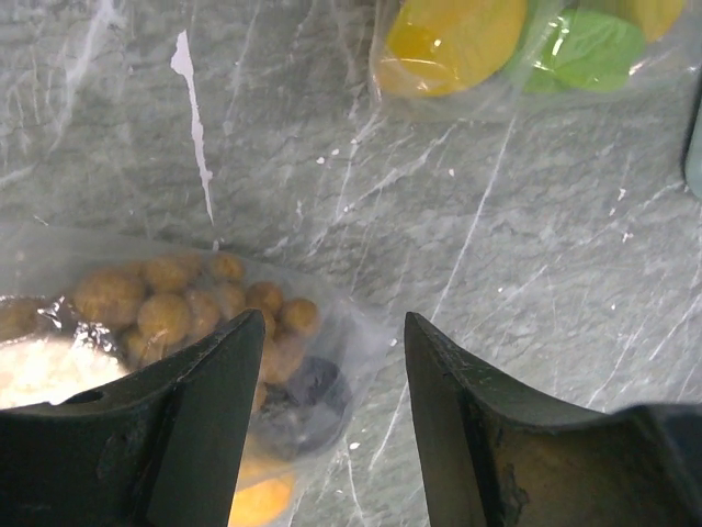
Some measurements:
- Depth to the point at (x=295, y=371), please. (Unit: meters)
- 0.223m
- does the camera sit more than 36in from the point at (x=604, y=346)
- No
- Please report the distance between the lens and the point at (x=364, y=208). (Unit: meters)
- 0.284m
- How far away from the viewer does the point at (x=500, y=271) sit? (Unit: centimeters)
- 33.8cm
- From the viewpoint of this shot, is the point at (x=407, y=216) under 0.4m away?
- Yes
